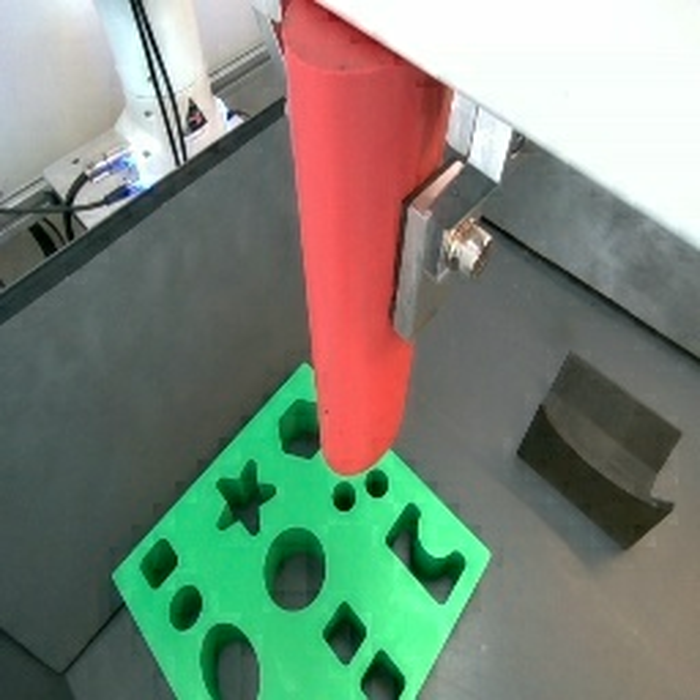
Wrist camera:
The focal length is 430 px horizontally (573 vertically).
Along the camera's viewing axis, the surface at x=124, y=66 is 0.506 m out.
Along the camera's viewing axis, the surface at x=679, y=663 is 0.367 m out.
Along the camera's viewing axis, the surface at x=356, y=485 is 0.393 m out.
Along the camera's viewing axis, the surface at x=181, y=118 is 0.553 m out.
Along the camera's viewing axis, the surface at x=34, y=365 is 0.352 m out.
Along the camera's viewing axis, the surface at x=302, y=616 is 0.342 m out.
